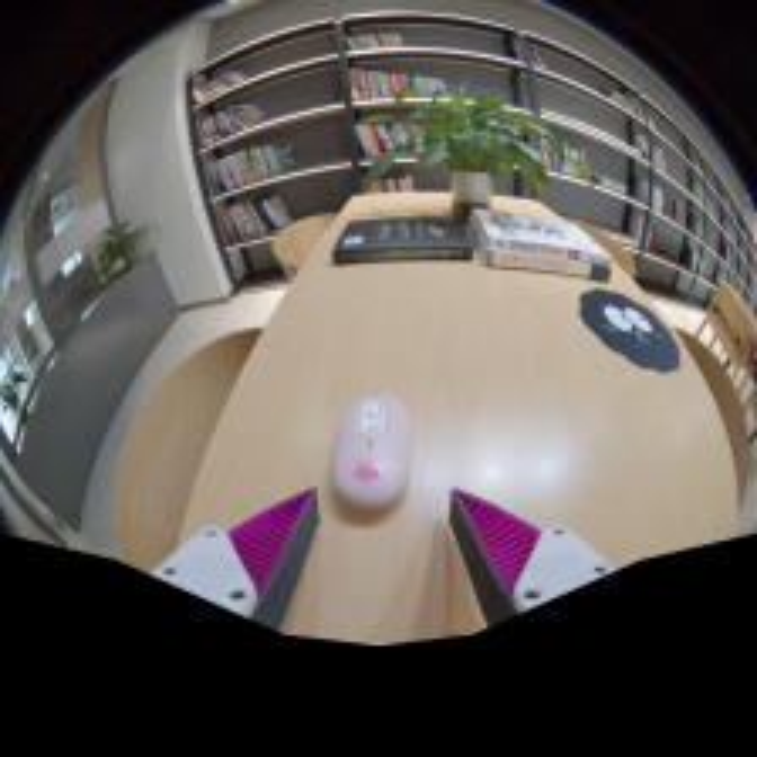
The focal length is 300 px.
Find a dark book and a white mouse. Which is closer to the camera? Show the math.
Dark book: at (376, 241), depth ≈ 49.3 cm
White mouse: at (373, 457), depth ≈ 20.4 cm
Depths: 20.4 < 49.3
Closer to the camera: white mouse
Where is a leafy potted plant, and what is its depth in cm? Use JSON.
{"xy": [478, 140], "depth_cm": 39.7}
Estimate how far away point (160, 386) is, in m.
0.360
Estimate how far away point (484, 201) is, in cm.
57.6
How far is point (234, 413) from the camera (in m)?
0.291
